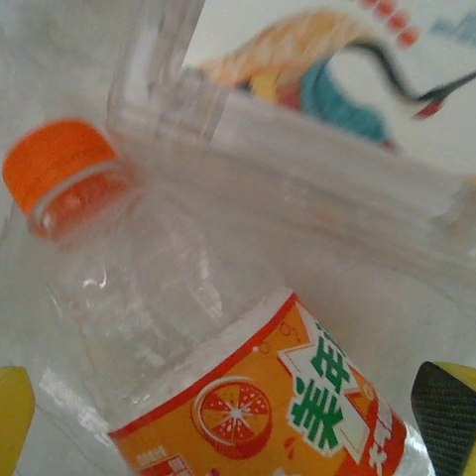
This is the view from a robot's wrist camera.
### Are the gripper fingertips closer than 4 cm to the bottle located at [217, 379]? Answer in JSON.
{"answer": true}

